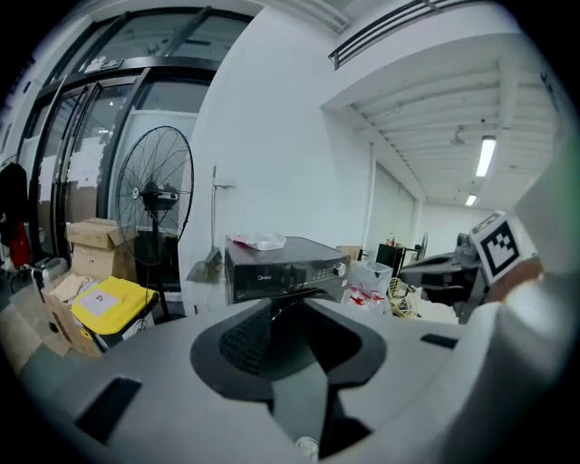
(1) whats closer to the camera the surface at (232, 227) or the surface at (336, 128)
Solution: the surface at (232, 227)
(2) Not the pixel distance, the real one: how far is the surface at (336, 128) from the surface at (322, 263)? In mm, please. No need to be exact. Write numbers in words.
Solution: one thousand seven hundred ninety-three millimetres
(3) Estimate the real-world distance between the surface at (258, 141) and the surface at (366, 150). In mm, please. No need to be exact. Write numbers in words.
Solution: one thousand seven hundred sixty-five millimetres
